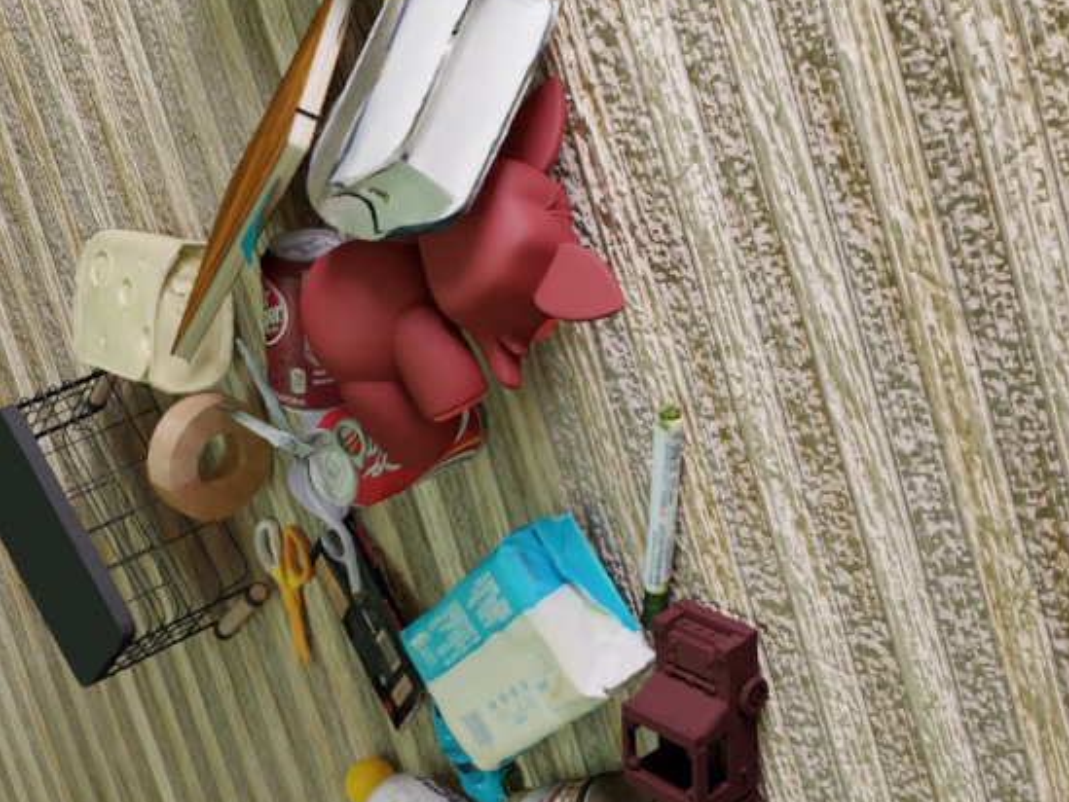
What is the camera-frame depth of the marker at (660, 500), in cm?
102.4
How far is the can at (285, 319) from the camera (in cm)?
118.8
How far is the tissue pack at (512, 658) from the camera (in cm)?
113.5
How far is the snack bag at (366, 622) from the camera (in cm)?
128.1
